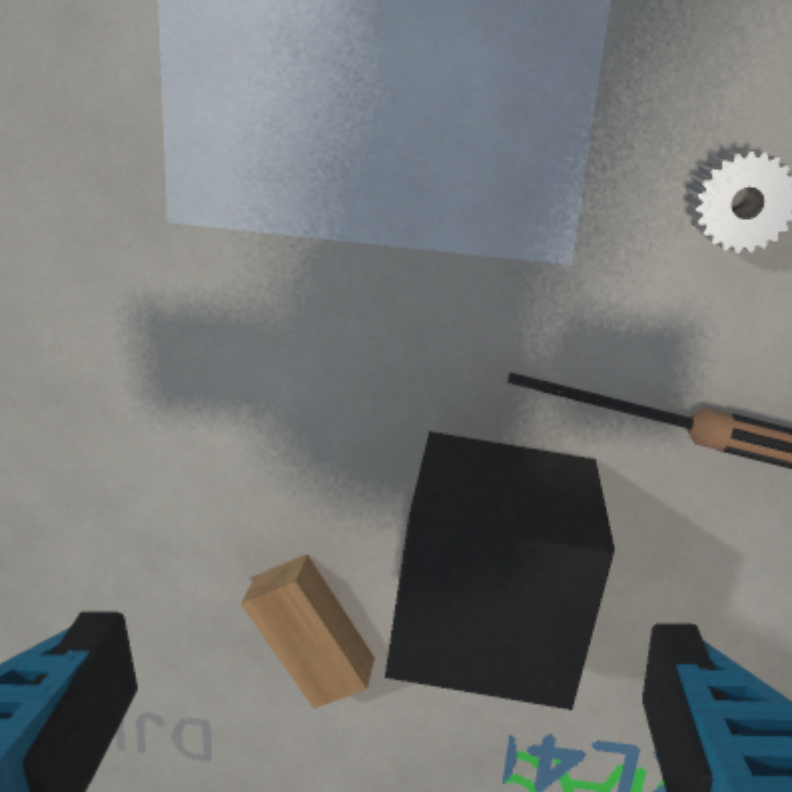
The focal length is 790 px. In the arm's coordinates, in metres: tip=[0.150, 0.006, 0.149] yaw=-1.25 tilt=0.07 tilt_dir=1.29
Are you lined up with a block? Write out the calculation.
Block: pixel (310, 631)
Spot straight below the gripper: (451, 367)
Offset right in the image ≈ -0.044 m
Offset up in the image ≈ -0.084 m
Image right, in the arm's axes = (cos(yaw), sin(yaw)) = (cos(-1.25), sin(-1.25)) = (0.315, -0.949)
Image up, in the arm's axes = (-sin(yaw), cos(yaw)) = (0.949, 0.315)
Move = offset right * image right + offset up * image up = -0.044 * (0.315, -0.949) + (-0.084) * (0.949, 0.315) = (-0.094, 0.015) m
Target = tip + move = (0.150, 0.006) + (-0.094, 0.015) = (0.056, 0.021) m
Distance to move = sqrt((-0.094)^2 + 0.015^2) = 0.095 m
Lined up (within 0.02 m)? 0.095 >= 0.02, so no
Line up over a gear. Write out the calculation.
Gear: pixel (757, 206)
Spot straight below the gripper: (451, 367)
Offset right in the image ≈ 0.076 m
Offset up in the image ≈ 0.049 m
Image right, in the arm's axes = (cos(yaw), sin(yaw)) = (cos(-1.25), sin(-1.25)) = (0.315, -0.949)
Image up, in the arm's axes = (-sin(yaw), cos(yaw)) = (0.949, 0.315)
Move = offset right * image right + offset up * image up = 0.076 * (0.315, -0.949) + 0.049 * (0.949, 0.315) = (0.070, -0.057) m
Target = tip + move = (0.150, 0.006) + (0.070, -0.057) = (0.220, -0.051) m
Distance to move = sqrt(0.070^2 + (-0.057)^2) = 0.090 m
Lined up already (within 0.02 m)? 0.090 >= 0.02, so no
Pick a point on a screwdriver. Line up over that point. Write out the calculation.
Screwdriver: pixel (737, 435)
Spot straight below the gripper: (451, 367)
Offset right in the image ≈ 0.080 m
Offset up in the image ≈ -0.013 m
Image right, in the arm's axes = (cos(yaw), sin(yaw)) = (cos(-1.25), sin(-1.25)) = (0.315, -0.949)
Image up, in the arm's axes = (-sin(yaw), cos(yaw)) = (0.949, 0.315)
Move = offset right * image right + offset up * image up = 0.080 * (0.315, -0.949) + (-0.013) * (0.949, 0.315) = (0.013, -0.080) m
Target = tip + move = (0.150, 0.006) + (0.013, -0.080) = (0.163, -0.074) m
Distance to move = sqrt(0.013^2 + (-0.080)^2) = 0.081 m
Lined up already (within 0.02 m)? 0.081 >= 0.02, so no
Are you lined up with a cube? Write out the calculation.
Cube: pixel (501, 571)
Spot straight below the gripper: (451, 367)
Offset right in the image ≈ 0.016 m
Offset up in the image ≈ -0.034 m
Image right, in the arm's axes = (cos(yaw), sin(yaw)) = (cos(-1.25), sin(-1.25)) = (0.315, -0.949)
Image up, in the arm's axes = (-sin(yaw), cos(yaw)) = (0.949, 0.315)
Move = offset right * image right + offset up * image up = 0.016 * (0.315, -0.949) + (-0.034) * (0.949, 0.315) = (-0.027, -0.026) m
Target = tip + move = (0.150, 0.006) + (-0.027, -0.026) = (0.123, -0.020) m
Distance to move = sqrt((-0.027)^2 + (-0.026)^2) = 0.037 m
Lined up (within 0.02 m)? 0.037 >= 0.02, so no
